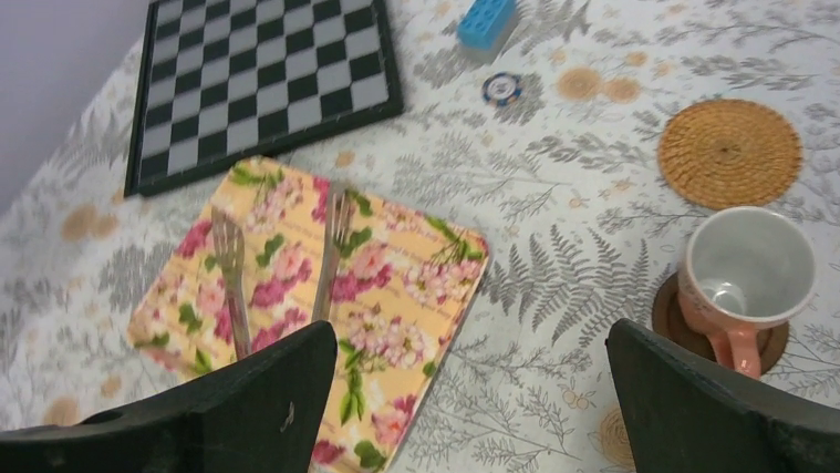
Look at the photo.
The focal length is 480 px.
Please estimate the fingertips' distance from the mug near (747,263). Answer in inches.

9.6 in in a straight line.

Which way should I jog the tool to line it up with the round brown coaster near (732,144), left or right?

That's right.

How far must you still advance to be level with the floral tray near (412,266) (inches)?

About 7.3 in along the axis.

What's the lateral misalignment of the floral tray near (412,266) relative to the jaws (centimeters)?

Approximately 5.2 cm left.

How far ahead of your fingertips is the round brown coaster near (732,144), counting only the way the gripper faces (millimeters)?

Around 247 mm to go.

